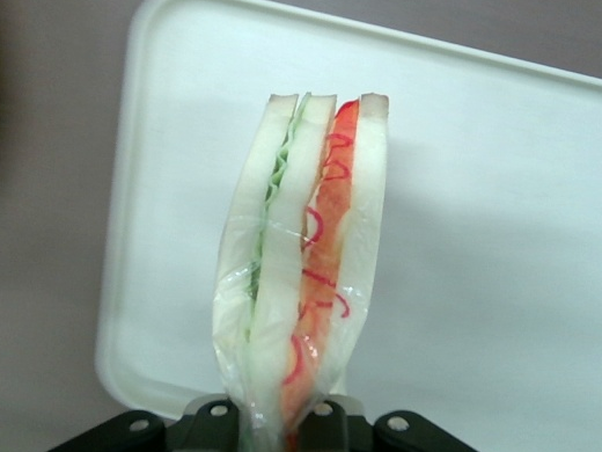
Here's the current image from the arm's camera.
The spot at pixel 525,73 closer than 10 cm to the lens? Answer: No.
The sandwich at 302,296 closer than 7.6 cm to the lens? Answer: No.
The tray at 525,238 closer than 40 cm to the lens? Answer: Yes.
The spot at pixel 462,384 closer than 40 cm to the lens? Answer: Yes.
